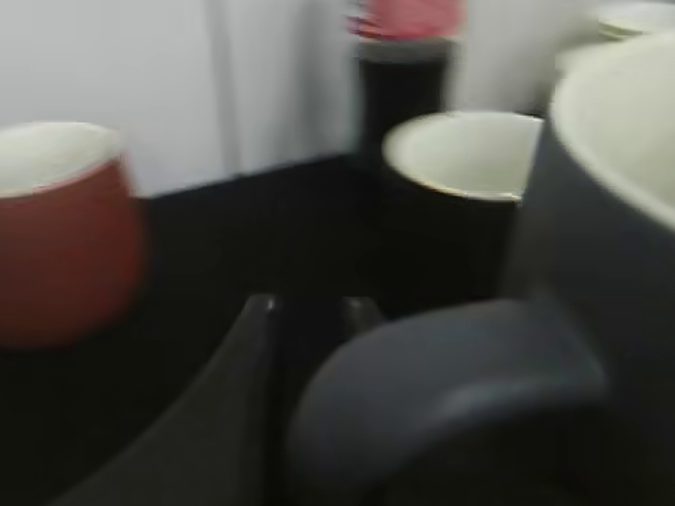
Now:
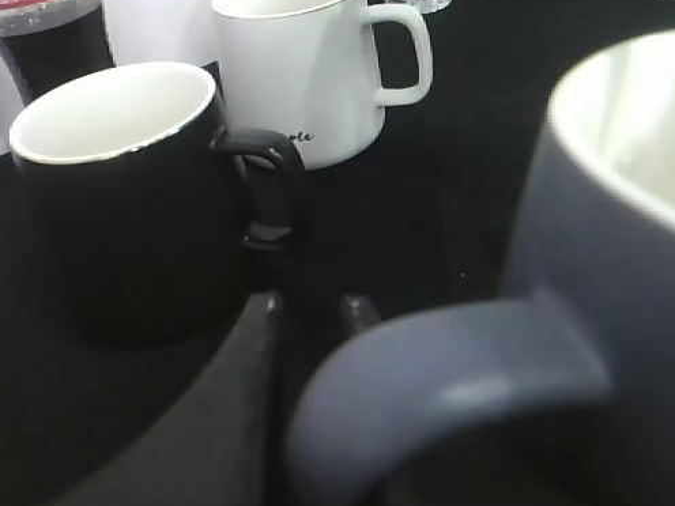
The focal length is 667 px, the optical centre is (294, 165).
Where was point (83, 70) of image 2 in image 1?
[426, 105]
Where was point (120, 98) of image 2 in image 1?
[480, 143]
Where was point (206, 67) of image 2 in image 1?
hidden
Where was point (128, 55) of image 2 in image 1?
hidden
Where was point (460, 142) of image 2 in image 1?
out of view
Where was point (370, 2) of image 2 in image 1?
out of view
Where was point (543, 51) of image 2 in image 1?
out of view
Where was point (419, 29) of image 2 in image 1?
out of view
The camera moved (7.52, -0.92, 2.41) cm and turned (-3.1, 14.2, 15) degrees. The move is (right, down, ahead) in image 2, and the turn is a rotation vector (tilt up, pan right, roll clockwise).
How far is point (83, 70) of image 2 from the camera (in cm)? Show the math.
In image 1: (426, 105)
Lens distortion: small
Corrected for the turn = (426, 105) rotated by (3.1, -14.2, -15) degrees = (237, 59)
Disparity in x = 237 − 83 = 154 px
Pixels from centre = 237 − 294 = -57 px
Depth = (focal length × move right − pixels from centre × move ahead) / disparity = (667 × 7.52 − (-57) × 2.41) / 154 = (5015.84 − (-137.37)) / 154 = 5153.21 / 154 = 33.5 cm
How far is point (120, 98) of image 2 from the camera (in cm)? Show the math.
In image 1: (480, 143)
Lens distortion: small
Corrected for the turn = (480, 143) rotated by (3.1, -14.2, -15) degrees = (296, 84)
Disparity in x = 296 − 120 = 176 px
Pixels from centre = 296 − 294 = 2 px
Depth = (focal length × move right − pixels from centre × move ahead) / disparity = (667 × 7.52 − 2 × 2.41) / 176 = (5015.84 − 4.82) / 176 = 5011.02 / 176 = 28.5 cm
